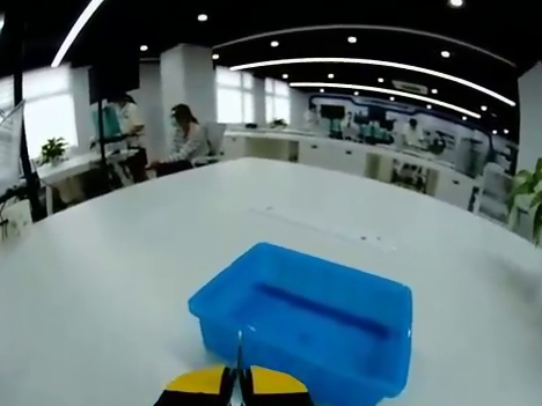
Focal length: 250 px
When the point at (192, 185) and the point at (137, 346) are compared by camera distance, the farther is the point at (192, 185).
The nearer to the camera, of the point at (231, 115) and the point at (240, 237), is the point at (240, 237).
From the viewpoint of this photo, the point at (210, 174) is 82 centimeters away.
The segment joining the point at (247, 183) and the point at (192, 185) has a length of 16 centimeters.
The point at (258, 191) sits 62 centimeters from the camera.
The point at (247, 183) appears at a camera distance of 70 centimeters.
